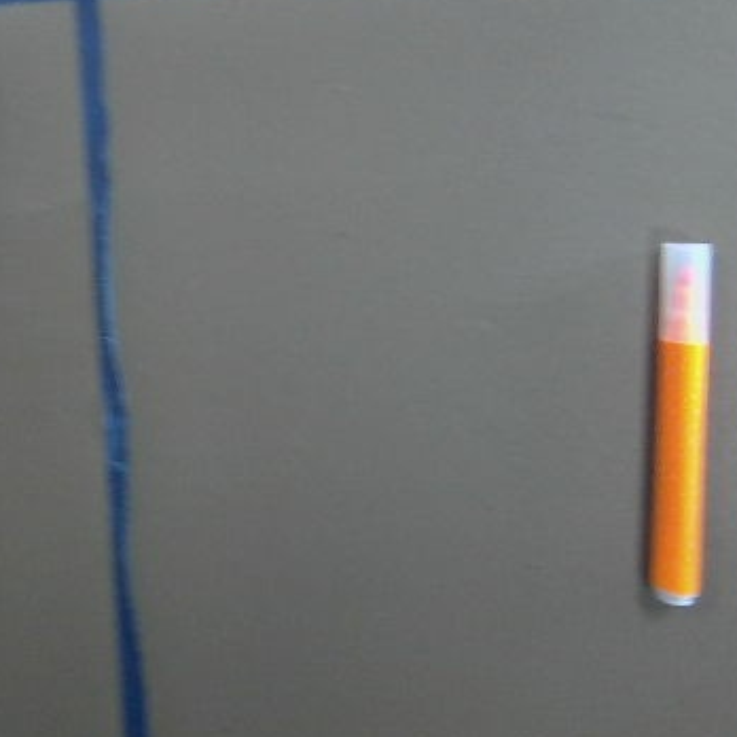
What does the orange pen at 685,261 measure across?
The orange pen at 685,261: about 1.8 centimetres.
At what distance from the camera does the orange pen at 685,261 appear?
36.0 centimetres or so.
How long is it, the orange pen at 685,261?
About 13.4 centimetres.
